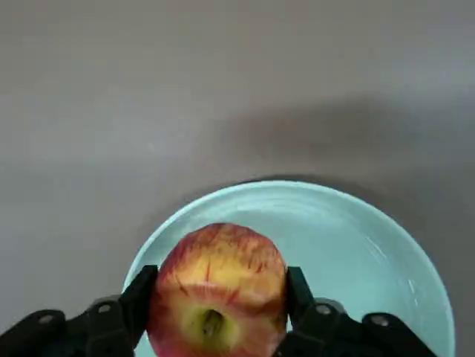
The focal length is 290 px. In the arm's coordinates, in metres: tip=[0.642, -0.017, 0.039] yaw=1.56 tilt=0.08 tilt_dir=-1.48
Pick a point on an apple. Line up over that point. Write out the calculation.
Apple: pixel (217, 291)
Spot straight below the gripper: (223, 276)
Offset right in the image: about 0.004 m
Offset up in the image: about 0.013 m, ignoring height (the point only appears below the landing spot because of the viewpoint)
Image right, in the arm's axes = (cos(yaw), sin(yaw)) = (cos(1.56), sin(1.56)) = (0.011, 1.000)
Image up, in the arm's axes = (-sin(yaw), cos(yaw)) = (-1.000, 0.011)
Move = offset right * image right + offset up * image up = 0.004 * (0.011, 1.000) + 0.013 * (-1.000, 0.011) = (-0.013, 0.004) m
Target = tip + move = (0.642, -0.017) + (-0.013, 0.004) = (0.629, -0.013) m
Distance to move = sqrt((-0.013)^2 + 0.004^2) = 0.014 m
Lined up before moving (within 0.02 m)? 0.014 < 0.02, so yes
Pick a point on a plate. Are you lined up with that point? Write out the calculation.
Plate: pixel (355, 252)
Spot straight below the gripper: (223, 276)
Offset right in the image: about 0.078 m
Offset up in the image: about 0.006 m
Image right, in the arm's axes = (cos(yaw), sin(yaw)) = (cos(1.56), sin(1.56)) = (0.011, 1.000)
Image up, in the arm's axes = (-sin(yaw), cos(yaw)) = (-1.000, 0.011)
Move = offset right * image right + offset up * image up = 0.078 * (0.011, 1.000) + 0.006 * (-1.000, 0.011) = (-0.005, 0.078) m
Target = tip + move = (0.642, -0.017) + (-0.005, 0.078) = (0.637, 0.061) m
Distance to move = sqrt((-0.005)^2 + 0.078^2) = 0.078 m
Lined up (within 0.02 m)? 0.078 >= 0.02, so no
